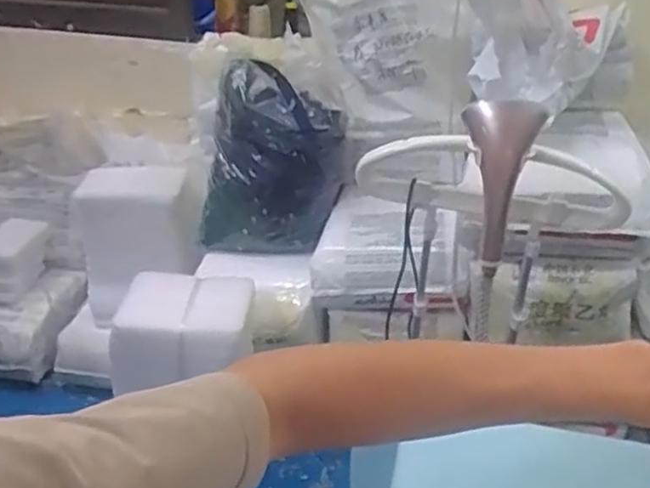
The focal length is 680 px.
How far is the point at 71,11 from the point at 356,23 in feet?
2.683

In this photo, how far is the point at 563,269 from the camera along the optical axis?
1.445m

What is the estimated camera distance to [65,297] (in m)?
1.984

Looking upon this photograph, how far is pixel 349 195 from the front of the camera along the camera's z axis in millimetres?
1690

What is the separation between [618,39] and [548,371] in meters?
1.267

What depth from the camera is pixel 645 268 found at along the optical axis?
4.878 ft

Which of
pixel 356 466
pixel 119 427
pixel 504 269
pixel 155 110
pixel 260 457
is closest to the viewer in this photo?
pixel 119 427

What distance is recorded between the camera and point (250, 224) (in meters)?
1.643

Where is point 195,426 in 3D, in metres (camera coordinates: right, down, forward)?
(-0.069, 0.096, 0.358)

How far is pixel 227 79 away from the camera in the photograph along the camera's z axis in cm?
172.8

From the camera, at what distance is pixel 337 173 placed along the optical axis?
165.4 centimetres

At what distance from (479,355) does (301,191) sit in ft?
3.835

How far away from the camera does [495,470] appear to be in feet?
2.139

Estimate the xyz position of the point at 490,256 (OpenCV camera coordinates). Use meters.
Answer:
(0.280, 0.021, 1.156)

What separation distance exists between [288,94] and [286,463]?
3.032 ft

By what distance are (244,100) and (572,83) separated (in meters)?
0.750

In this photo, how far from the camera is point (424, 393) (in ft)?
1.440

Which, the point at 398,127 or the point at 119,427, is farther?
the point at 398,127

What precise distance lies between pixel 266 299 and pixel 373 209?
33.3 centimetres

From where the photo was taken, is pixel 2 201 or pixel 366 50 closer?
pixel 366 50

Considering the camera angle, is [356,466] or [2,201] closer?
[356,466]

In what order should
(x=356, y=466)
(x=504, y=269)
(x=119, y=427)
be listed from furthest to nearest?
(x=504, y=269)
(x=356, y=466)
(x=119, y=427)

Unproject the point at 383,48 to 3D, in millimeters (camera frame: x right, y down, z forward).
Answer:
(144, -484, 1686)
